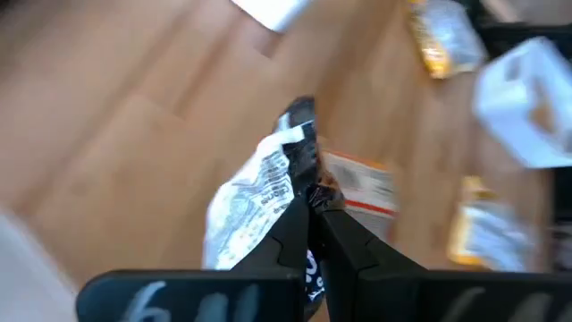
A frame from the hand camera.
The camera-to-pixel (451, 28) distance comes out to 0.430 m.
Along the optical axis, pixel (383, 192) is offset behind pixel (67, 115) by 0.088 m.
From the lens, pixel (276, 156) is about 0.123 m away.
